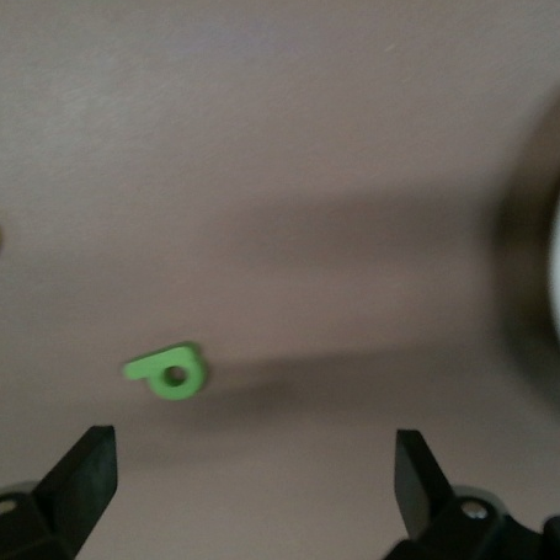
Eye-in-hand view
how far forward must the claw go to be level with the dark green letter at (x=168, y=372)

Only counting the approach direction, the dark green letter at (x=168, y=372) is forward of the fingertip plane by 5.6 cm.

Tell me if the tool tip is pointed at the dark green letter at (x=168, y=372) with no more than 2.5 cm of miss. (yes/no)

no

